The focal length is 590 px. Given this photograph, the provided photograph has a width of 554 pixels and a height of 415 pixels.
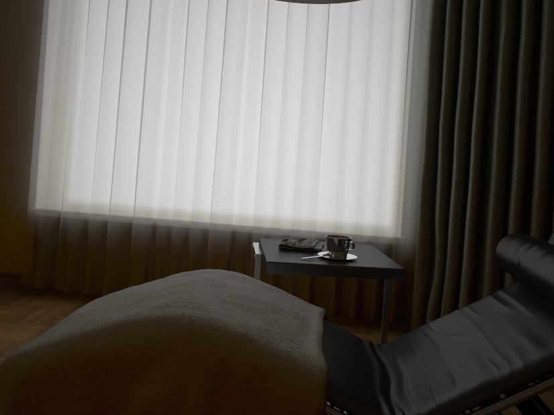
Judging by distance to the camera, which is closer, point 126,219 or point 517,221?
point 517,221

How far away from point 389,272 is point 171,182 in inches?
59.9

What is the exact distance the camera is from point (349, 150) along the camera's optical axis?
3177 millimetres

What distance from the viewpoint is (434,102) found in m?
2.99

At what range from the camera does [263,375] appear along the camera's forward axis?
1400 millimetres

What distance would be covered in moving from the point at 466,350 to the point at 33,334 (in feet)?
6.45

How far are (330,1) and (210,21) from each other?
1.37m

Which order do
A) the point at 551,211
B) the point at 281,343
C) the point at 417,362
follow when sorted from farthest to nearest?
the point at 551,211 → the point at 417,362 → the point at 281,343

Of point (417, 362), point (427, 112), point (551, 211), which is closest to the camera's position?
point (417, 362)

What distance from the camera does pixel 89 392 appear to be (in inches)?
56.3

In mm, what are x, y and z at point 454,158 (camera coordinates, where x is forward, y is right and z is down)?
(2880, 856, -236)

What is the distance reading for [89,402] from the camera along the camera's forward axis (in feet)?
4.69

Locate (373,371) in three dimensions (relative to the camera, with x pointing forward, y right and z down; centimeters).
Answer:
(168, 26, 44)

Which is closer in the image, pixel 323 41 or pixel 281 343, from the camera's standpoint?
pixel 281 343

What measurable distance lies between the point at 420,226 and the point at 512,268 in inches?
52.7

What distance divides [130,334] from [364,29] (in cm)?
225

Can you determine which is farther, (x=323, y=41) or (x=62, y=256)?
(x=62, y=256)

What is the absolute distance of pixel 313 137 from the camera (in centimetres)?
317

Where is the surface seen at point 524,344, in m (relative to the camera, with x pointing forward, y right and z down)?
(1.50, 0.60, 0.33)

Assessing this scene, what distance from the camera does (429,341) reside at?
5.92ft

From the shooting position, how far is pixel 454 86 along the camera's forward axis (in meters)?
2.91

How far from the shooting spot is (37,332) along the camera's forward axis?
2764 mm

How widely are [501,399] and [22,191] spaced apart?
2.87 meters
